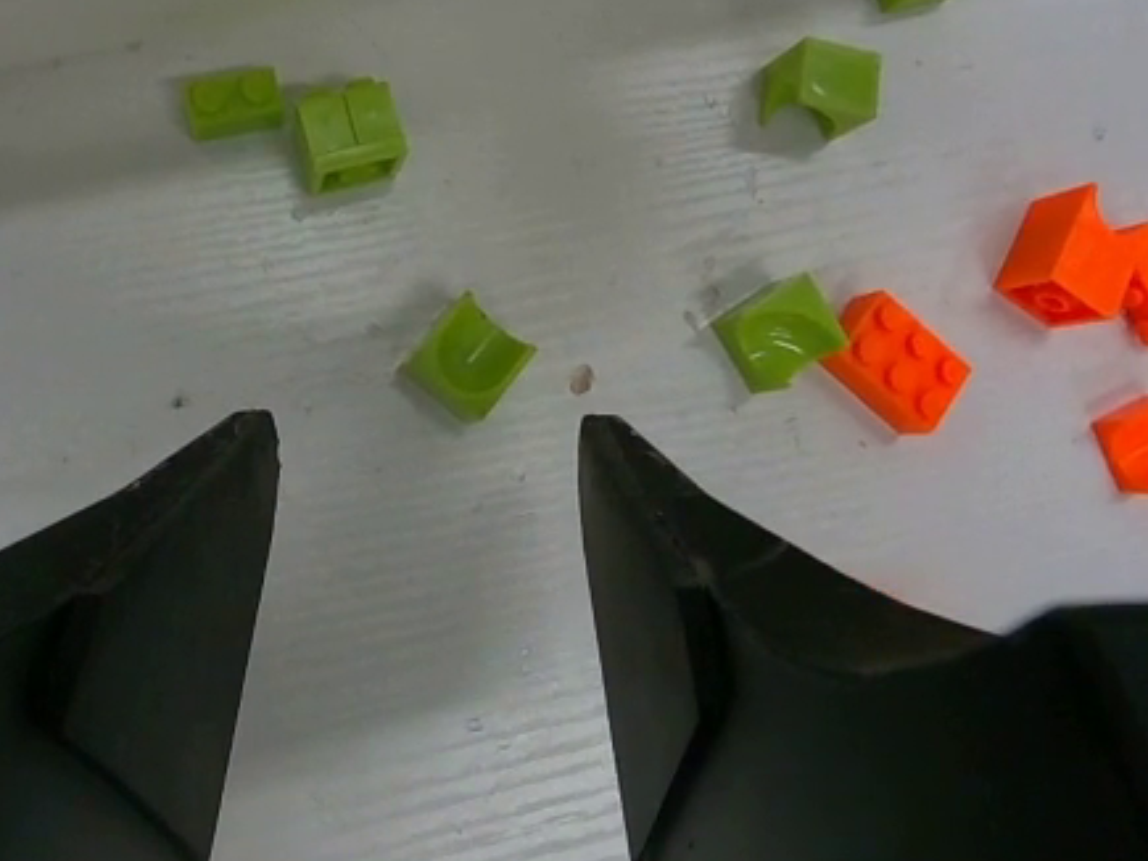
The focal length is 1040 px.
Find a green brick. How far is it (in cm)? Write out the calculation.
Pixel: (465, 360)
Opposite edges: (431, 328), (506, 391)
Apparent span = √((506 - 431)² + (391 - 328)²) = 98 px
Physical span ≈ 1.6 cm
Depth = focal length × physical span / apparent span = 1040 × 1.6 / 98 = 17.0 cm
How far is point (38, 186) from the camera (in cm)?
17.2
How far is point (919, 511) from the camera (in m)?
0.199
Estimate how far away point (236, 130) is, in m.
0.178
